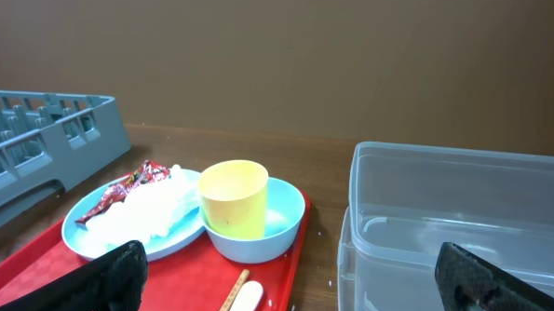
- the yellow cup at 233,182 ahead of fingertips along the approach axis: 22.5 cm.
- the light blue bowl at 249,251 distance from fingertips: 23.2 cm.
